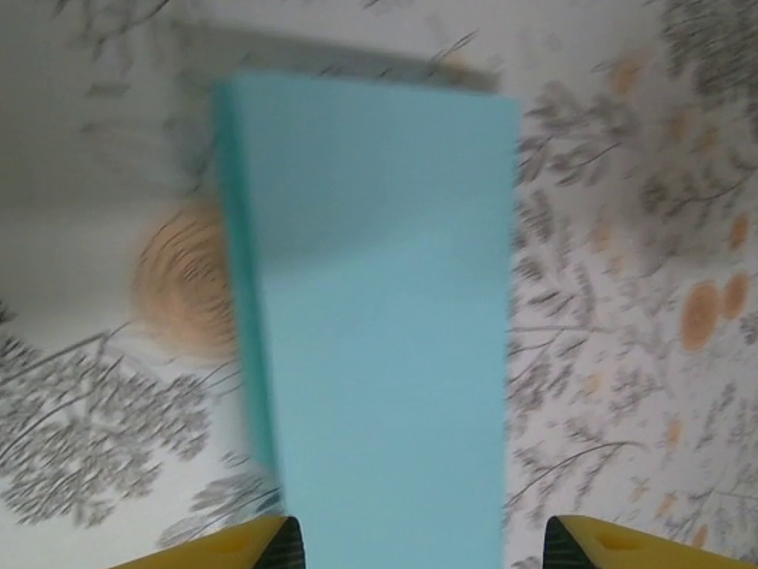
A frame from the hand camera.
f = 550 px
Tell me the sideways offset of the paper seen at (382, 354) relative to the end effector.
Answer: 11 mm left
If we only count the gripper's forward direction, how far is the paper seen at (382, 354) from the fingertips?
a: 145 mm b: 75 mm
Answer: b
